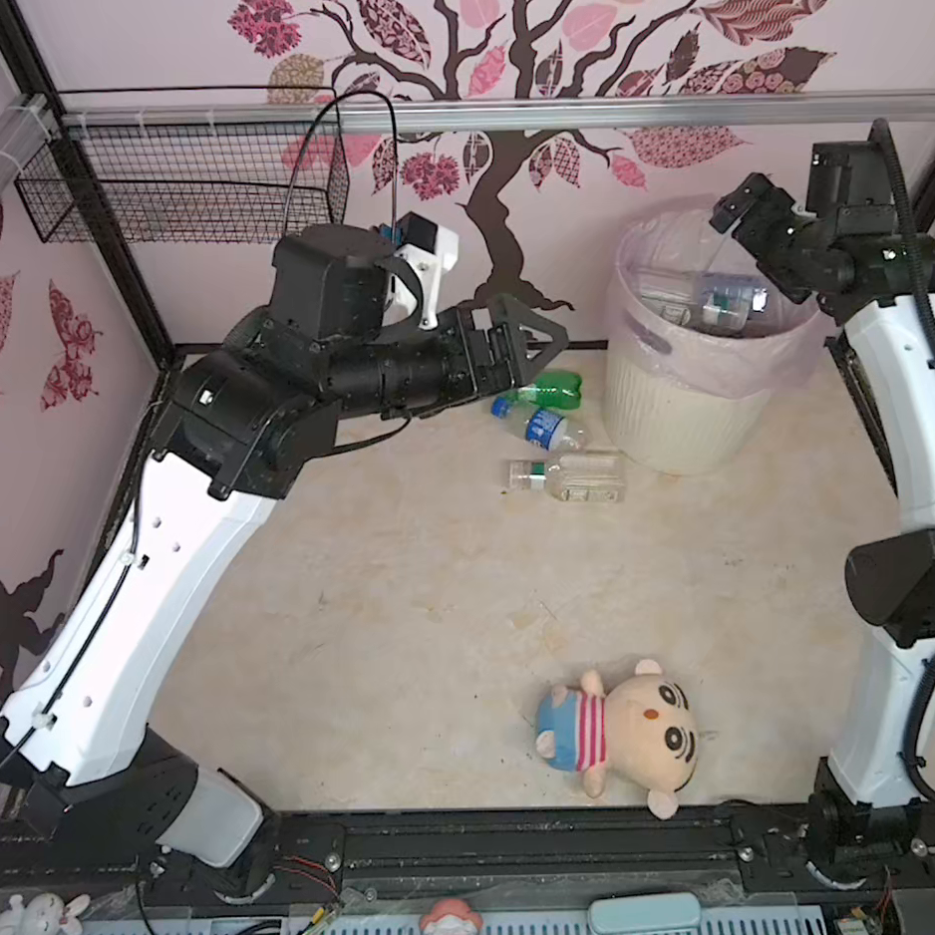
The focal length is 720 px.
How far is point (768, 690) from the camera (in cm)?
87.1
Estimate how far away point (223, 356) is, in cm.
42.5
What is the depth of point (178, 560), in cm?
39.2
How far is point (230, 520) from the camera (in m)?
0.394
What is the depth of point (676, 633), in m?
0.911
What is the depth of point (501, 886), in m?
0.737
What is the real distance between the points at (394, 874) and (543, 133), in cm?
91.9
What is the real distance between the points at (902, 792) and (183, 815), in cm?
60.5
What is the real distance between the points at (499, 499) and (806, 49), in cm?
70.9
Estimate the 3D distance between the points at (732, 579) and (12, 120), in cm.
105.7
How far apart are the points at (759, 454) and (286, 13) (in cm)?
87.0
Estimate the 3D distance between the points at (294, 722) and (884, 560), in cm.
66.9
